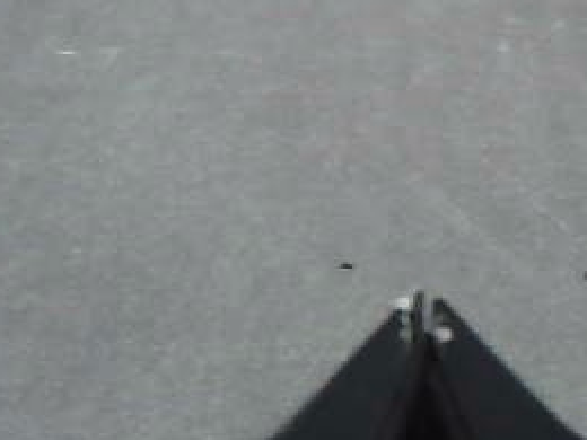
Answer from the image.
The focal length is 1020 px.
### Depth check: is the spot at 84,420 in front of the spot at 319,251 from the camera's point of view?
yes

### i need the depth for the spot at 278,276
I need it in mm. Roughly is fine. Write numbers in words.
three hundred seven millimetres

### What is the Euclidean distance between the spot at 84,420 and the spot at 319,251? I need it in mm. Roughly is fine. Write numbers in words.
eighty-three millimetres

